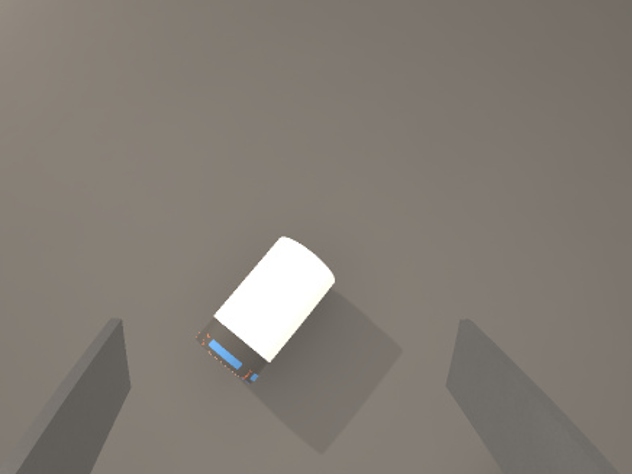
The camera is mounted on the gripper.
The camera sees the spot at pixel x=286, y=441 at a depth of 17.8 centimeters.
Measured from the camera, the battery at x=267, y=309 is 17.1 centimeters away.
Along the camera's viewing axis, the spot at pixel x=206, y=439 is 17.8 centimeters out.
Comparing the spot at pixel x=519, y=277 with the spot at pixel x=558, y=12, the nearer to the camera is the spot at pixel x=519, y=277.
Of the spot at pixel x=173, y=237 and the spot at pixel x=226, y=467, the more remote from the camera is the spot at pixel x=173, y=237.
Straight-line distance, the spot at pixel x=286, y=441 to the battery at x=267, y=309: 6.5 centimeters.
